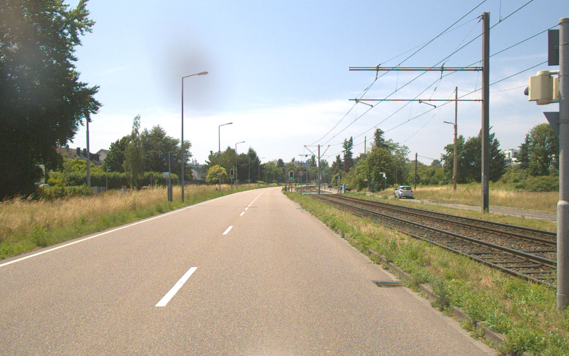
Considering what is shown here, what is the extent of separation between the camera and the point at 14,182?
3766 centimetres

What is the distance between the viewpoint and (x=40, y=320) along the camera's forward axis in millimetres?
5805

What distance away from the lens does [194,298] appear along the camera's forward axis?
7001 mm

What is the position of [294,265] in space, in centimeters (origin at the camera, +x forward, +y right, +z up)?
(988, 19, -158)

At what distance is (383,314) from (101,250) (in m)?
7.73

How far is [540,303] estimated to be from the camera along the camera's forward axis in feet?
20.5

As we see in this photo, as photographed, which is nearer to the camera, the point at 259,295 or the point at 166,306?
the point at 166,306

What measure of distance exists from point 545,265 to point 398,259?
4.77 metres

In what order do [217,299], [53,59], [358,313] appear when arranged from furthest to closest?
[53,59], [217,299], [358,313]

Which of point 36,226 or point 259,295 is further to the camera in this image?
point 36,226

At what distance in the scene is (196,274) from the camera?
347 inches

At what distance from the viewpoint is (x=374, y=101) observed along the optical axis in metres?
27.4

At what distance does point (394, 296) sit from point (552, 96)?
319cm

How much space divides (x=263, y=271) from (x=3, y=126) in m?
26.7

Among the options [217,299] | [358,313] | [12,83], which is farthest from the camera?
[12,83]

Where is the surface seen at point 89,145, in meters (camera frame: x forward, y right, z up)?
(55.18, -20.69, 3.31)

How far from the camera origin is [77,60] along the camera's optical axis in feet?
116

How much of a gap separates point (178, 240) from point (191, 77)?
75.5 ft

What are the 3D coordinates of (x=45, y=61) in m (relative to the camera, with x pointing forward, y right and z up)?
(33.08, -15.19, 7.08)

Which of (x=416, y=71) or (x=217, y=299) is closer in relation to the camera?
(x=217, y=299)

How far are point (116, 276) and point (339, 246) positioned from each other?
20.5 ft

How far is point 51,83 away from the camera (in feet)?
110

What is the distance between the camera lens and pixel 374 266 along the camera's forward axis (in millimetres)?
9854
